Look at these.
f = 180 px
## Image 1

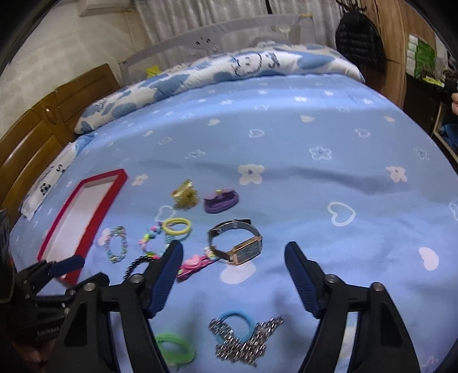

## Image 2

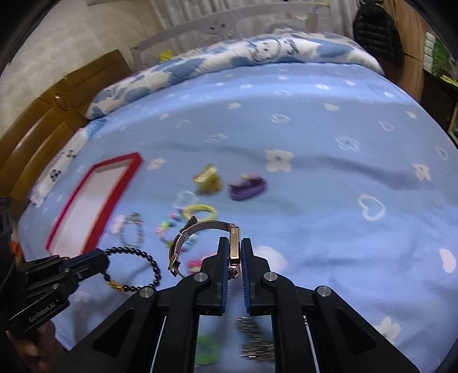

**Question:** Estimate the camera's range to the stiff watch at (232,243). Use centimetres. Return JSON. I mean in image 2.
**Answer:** {"value_cm": 12.0}

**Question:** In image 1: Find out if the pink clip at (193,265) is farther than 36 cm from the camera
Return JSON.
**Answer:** {"value": false}

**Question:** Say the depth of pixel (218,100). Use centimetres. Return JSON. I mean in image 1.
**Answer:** {"value_cm": 59.1}

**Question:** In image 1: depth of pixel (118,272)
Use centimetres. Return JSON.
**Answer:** {"value_cm": 19.8}

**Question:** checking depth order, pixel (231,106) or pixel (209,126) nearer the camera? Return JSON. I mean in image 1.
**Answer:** {"value": "pixel (209,126)"}

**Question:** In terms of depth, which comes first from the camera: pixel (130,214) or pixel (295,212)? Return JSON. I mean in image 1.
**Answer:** {"value": "pixel (295,212)"}

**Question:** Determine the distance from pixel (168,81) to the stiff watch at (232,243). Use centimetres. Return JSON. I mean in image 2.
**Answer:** {"value_cm": 105.1}

